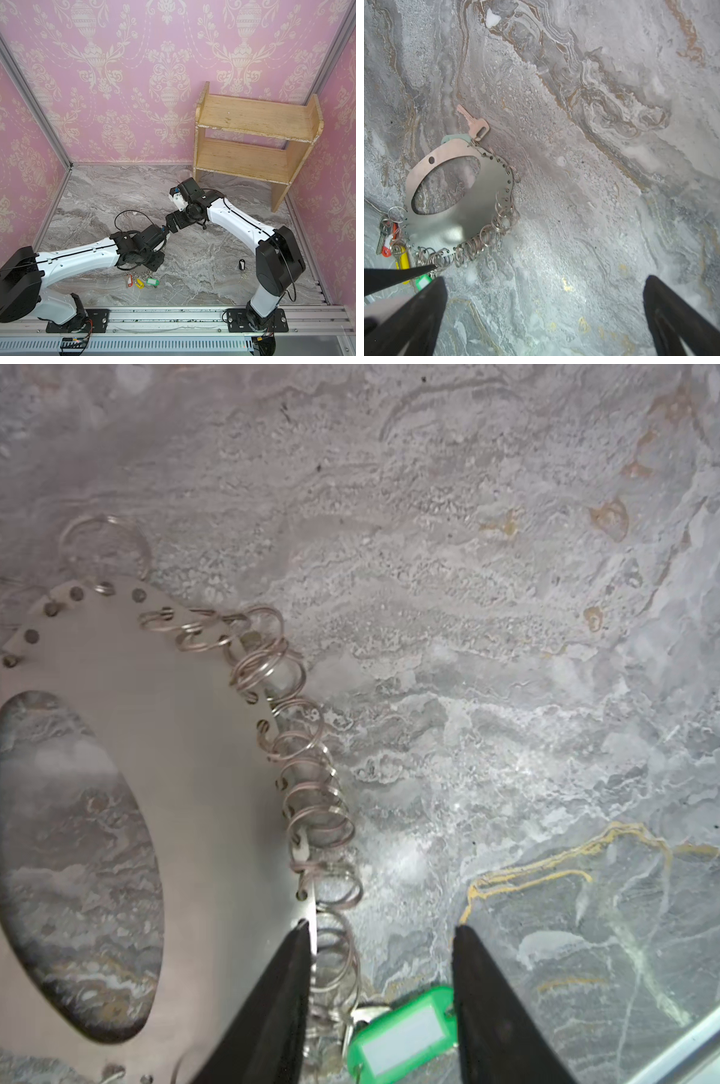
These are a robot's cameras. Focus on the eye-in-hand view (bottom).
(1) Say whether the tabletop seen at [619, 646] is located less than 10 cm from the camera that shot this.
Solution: No
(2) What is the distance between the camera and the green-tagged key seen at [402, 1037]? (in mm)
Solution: 158
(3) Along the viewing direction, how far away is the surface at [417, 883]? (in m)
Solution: 0.152
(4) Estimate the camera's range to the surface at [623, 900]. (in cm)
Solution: 15.9
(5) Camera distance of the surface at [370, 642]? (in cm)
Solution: 14.2
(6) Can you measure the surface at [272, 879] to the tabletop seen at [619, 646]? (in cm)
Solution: 15.3
